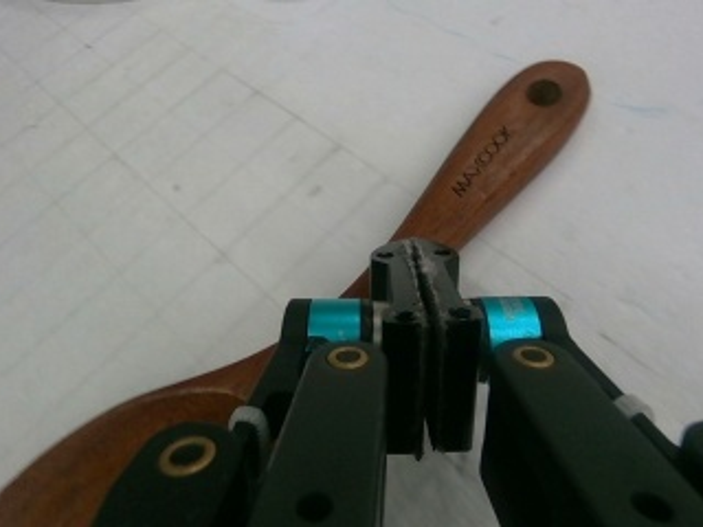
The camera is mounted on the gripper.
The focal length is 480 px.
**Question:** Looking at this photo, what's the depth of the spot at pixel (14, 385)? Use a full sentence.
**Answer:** In this image, the depth of the spot at pixel (14, 385) is roughly 13 cm.

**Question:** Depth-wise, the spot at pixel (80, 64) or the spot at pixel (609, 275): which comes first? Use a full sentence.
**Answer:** When the spot at pixel (80, 64) and the spot at pixel (609, 275) are compared by distance to the camera, the closer is the spot at pixel (609, 275).

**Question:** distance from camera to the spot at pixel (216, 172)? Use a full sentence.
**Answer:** The spot at pixel (216, 172) appears at a camera distance of 15 cm.

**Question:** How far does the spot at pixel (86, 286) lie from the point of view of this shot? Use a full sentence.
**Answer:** In this image, the depth of the spot at pixel (86, 286) is roughly 14 cm.

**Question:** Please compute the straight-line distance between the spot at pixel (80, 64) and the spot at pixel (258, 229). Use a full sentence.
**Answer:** The estimated distance from the spot at pixel (258, 229) to the spot at pixel (80, 64) is 11 cm.

